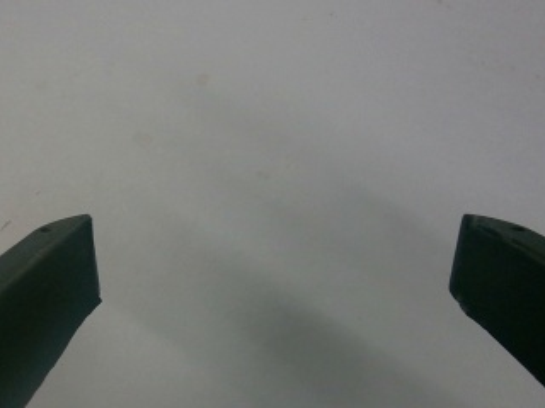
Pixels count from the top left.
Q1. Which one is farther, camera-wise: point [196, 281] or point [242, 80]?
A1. Looking at point [196, 281] and point [242, 80], the one further back is point [242, 80].

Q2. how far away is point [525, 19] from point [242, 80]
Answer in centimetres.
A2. Point [242, 80] and point [525, 19] are 15.7 centimeters apart.

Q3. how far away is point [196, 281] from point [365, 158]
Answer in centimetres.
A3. A string stretched from point [365, 158] to point [196, 281] would measure 9.3 centimeters.

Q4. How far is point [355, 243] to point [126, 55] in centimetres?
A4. Measured point to point, point [355, 243] and point [126, 55] are 14.4 centimeters apart.

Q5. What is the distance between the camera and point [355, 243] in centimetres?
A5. The depth of point [355, 243] is 16.0 centimeters.

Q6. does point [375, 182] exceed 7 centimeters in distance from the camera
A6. yes

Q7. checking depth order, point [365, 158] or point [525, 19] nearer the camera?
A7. Of the two, point [365, 158] and point [525, 19], the one nearest the camera is point [365, 158].

